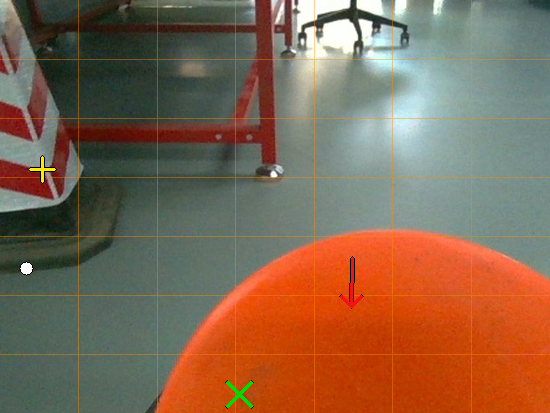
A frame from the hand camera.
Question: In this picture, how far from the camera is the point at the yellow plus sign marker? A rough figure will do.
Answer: 107 cm

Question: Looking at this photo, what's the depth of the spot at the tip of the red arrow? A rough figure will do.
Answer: 9 cm

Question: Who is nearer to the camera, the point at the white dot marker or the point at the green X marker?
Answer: the point at the green X marker

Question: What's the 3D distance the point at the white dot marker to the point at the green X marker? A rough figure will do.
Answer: 113 cm

